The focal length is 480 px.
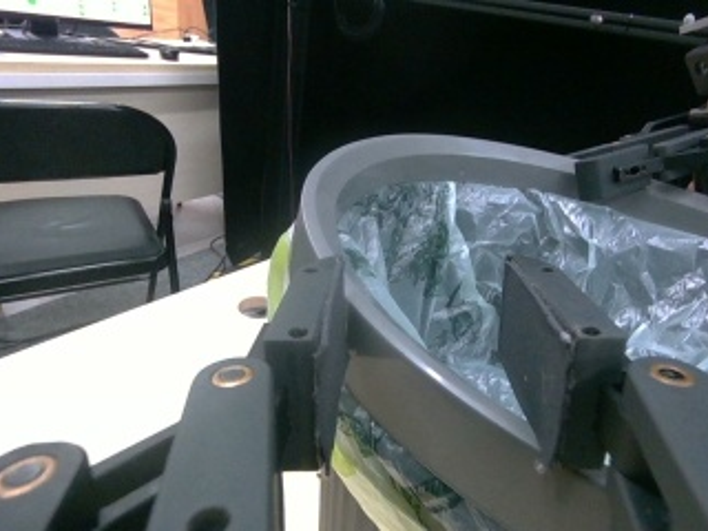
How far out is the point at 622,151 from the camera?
0.254 m

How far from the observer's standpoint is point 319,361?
78 mm

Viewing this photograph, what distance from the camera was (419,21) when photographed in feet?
4.539

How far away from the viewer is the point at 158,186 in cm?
165.3

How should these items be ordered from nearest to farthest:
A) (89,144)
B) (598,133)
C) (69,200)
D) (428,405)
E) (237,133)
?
(428,405) < (89,144) < (598,133) < (69,200) < (237,133)

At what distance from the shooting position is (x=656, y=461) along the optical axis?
0.057m

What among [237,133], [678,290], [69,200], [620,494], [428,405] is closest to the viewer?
[620,494]

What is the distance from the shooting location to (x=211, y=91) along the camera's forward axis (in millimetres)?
1728

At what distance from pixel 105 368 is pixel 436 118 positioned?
1212 millimetres

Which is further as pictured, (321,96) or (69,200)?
(321,96)

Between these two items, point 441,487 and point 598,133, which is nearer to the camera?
point 441,487

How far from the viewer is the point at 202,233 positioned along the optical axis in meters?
2.100

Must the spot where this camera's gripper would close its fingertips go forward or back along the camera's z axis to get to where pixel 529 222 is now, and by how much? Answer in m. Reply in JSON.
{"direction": "forward", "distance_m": 0.147}

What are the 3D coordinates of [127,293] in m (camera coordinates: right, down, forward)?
(-0.802, 0.098, 1.733)

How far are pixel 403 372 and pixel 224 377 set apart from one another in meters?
0.038

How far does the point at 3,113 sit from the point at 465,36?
108.6 cm

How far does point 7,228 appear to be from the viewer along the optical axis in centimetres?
114.9

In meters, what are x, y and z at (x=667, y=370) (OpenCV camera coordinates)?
(0.047, 0.016, 0.070)

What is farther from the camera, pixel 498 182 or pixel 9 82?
pixel 9 82

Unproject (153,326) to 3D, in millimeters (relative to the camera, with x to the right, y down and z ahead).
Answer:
(-223, 68, 544)

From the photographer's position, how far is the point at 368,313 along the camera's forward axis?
4.29 inches

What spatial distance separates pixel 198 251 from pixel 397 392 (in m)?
2.042

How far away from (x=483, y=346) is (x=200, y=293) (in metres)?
0.451

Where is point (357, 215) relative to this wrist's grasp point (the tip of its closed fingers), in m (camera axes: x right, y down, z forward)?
(-0.014, -0.028, 0.098)

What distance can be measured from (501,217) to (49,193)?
1530mm

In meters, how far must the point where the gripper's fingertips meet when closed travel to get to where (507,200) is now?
0.167

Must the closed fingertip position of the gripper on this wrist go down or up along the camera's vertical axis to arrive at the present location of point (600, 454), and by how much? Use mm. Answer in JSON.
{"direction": "down", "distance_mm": 24}
